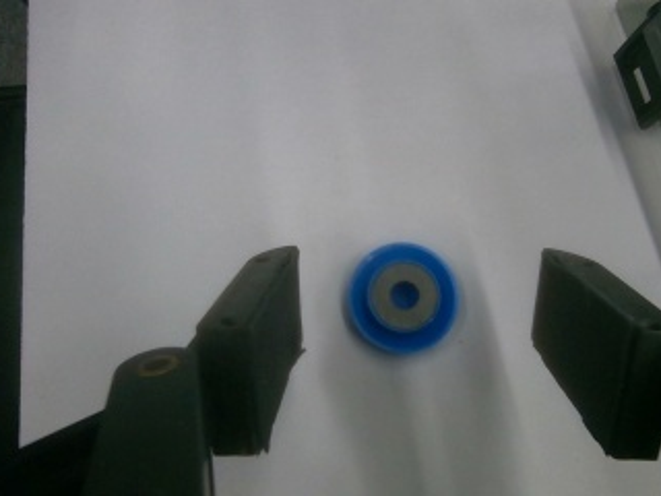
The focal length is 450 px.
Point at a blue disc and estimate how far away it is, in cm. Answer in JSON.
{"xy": [401, 302], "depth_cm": 11.9}
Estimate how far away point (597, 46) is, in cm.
15.3
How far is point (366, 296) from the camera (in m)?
0.119
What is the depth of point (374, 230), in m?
0.130
